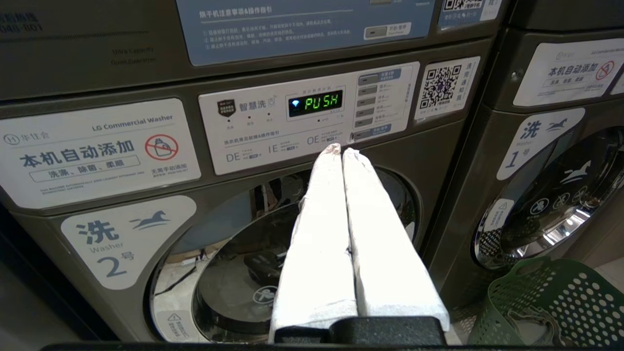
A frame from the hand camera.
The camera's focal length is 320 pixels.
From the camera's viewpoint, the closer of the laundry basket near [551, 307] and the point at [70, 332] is the point at [70, 332].
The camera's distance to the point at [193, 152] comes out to 35.9 centimetres.
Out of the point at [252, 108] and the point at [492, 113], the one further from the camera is the point at [492, 113].
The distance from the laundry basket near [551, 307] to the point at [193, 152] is 128.6 centimetres.
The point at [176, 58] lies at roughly 29.2 centimetres from the camera.
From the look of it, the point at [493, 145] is 60.1 centimetres from the camera.
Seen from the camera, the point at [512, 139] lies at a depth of 58.7 centimetres.
